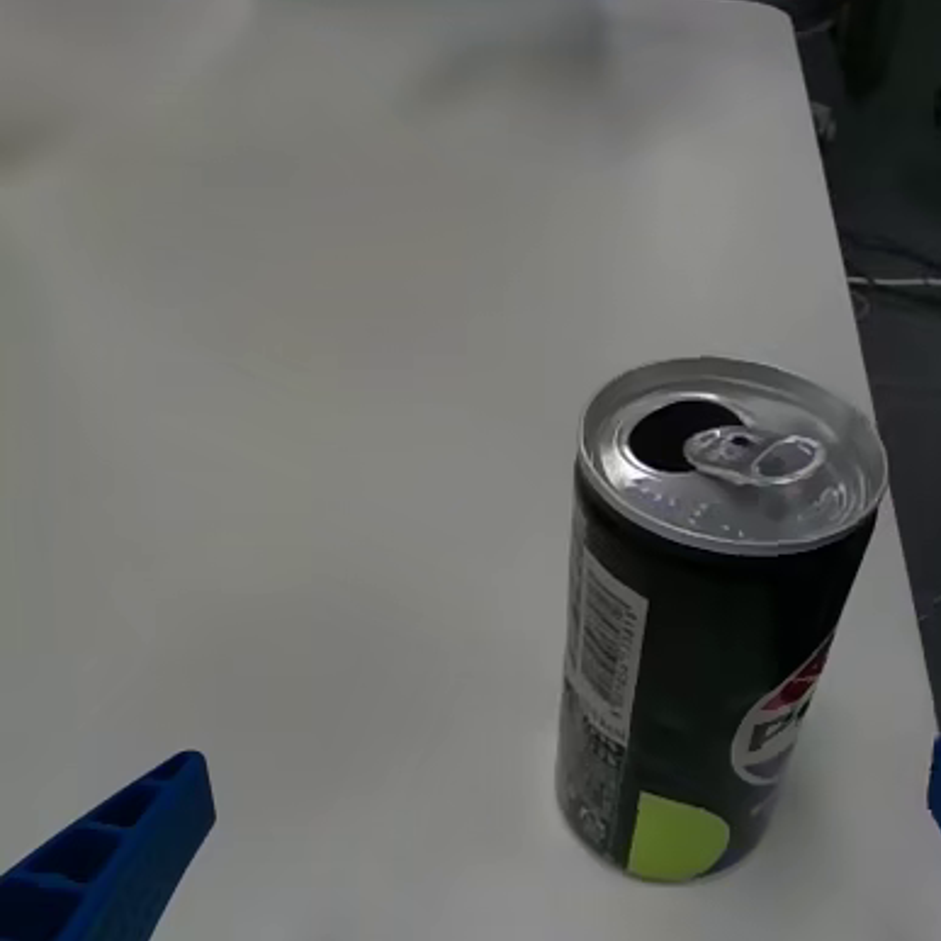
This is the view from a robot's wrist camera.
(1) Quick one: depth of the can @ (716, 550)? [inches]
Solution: Its depth is about 5.7 inches.
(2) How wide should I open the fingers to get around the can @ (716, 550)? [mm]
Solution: It's about 47 millimeters across.
